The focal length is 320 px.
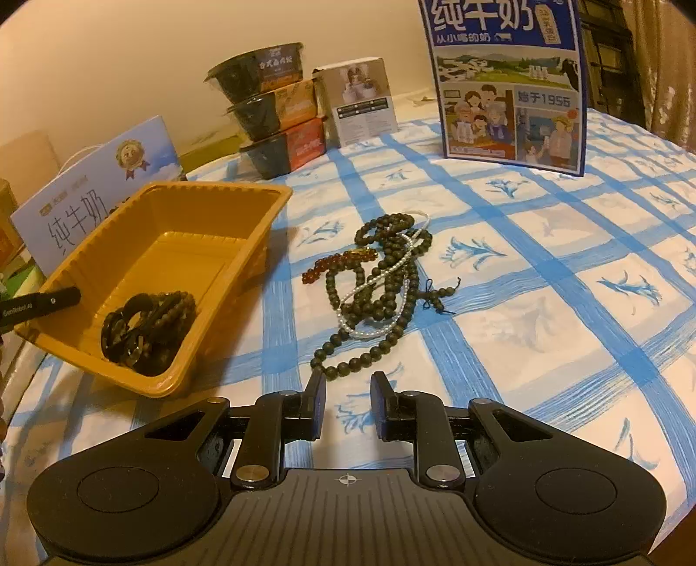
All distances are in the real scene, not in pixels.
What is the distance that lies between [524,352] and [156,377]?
0.230 m

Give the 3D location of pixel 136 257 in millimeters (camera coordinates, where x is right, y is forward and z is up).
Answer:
(-267, 347, 55)

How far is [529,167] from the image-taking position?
399 mm

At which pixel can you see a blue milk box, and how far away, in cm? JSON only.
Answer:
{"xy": [509, 78], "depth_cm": 32.7}

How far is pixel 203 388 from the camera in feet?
0.734

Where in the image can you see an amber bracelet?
(335, 262)

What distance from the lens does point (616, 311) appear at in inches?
7.15

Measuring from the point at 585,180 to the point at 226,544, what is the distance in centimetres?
50.3

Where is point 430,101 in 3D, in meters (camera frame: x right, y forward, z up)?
(0.286, 0.944, 0.686)

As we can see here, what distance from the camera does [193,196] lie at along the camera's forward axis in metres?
0.359

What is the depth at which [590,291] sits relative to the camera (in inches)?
8.01

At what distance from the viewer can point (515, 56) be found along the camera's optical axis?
299mm

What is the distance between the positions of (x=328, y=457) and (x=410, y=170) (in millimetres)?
417

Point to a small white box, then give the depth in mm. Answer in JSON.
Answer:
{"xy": [361, 104], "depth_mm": 585}

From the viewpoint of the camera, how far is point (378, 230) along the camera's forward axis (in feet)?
1.073

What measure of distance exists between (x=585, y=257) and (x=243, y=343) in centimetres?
30.6

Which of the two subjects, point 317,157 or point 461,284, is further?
point 317,157

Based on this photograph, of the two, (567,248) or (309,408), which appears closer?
(309,408)

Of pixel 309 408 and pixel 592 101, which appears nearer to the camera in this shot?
pixel 309 408

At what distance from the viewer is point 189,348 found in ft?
0.618
